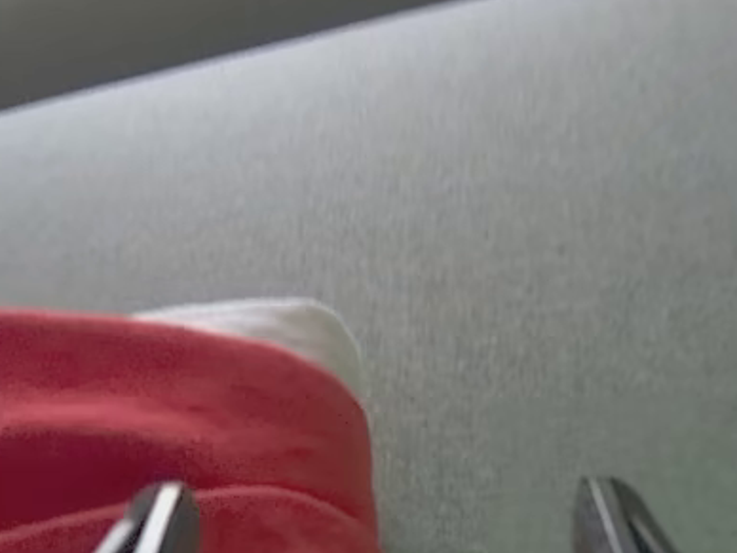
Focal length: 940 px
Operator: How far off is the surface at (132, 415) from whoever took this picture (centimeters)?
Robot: About 13.7 centimeters.
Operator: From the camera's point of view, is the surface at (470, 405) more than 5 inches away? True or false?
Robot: True.
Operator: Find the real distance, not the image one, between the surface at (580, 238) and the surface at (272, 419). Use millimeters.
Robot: About 108 millimeters.
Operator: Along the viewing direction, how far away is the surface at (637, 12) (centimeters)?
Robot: It's about 29.8 centimeters away.
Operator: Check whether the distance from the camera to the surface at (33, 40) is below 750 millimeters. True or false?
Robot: True.
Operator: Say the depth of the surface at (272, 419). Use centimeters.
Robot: I'd estimate 13.9 centimeters.
